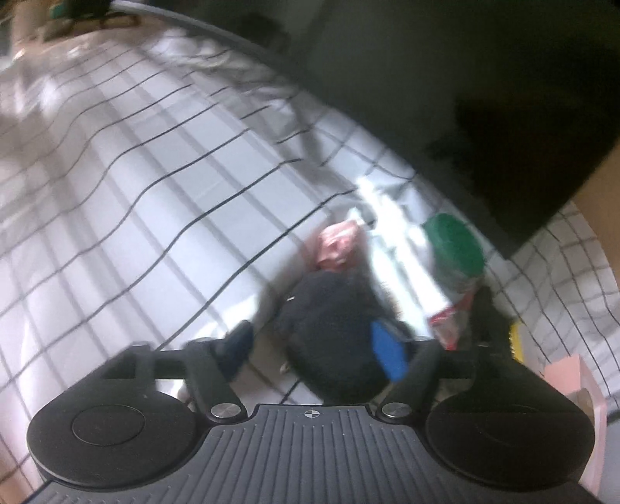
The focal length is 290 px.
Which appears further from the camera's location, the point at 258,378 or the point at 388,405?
the point at 258,378

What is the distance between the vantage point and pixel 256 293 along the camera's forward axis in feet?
0.575

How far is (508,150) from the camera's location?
0.189 metres

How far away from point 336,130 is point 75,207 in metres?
0.295

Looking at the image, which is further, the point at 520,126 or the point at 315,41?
the point at 315,41

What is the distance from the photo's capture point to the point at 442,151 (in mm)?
222

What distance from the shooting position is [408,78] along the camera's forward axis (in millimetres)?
203

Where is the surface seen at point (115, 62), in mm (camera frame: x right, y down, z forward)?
(-233, -228, 224)

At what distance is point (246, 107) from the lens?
0.278 m

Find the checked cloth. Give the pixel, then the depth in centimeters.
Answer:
(155, 194), 18.0 centimeters

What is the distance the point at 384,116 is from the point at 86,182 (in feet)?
0.856

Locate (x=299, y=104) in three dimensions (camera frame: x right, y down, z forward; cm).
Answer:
(-1.6, -18.8, 32.7)

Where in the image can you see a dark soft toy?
[329, 322]

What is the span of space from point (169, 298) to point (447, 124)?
25.1 cm

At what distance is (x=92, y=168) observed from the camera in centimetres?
17.7

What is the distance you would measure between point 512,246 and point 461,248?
0.064 meters

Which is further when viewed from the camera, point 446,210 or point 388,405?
point 446,210

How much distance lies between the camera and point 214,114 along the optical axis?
225mm

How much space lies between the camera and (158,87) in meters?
0.222
